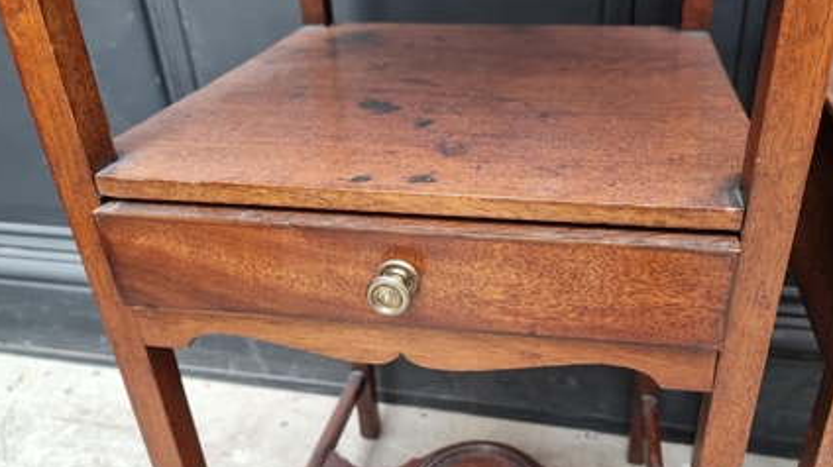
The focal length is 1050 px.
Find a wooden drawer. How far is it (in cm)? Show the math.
Location: (443, 261)
Edges: (107, 250), (725, 291)
Size in pixels = √((725 - 107)² + (291 - 250)²) = 619 px
Physical size ≈ 27.5 cm
Distance from the camera = focal length × physical size / size in pixels = 1050 × 27.5 / 619 = 46.6 cm
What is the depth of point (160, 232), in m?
0.48
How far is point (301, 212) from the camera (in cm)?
46.8
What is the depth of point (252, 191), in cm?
46.4
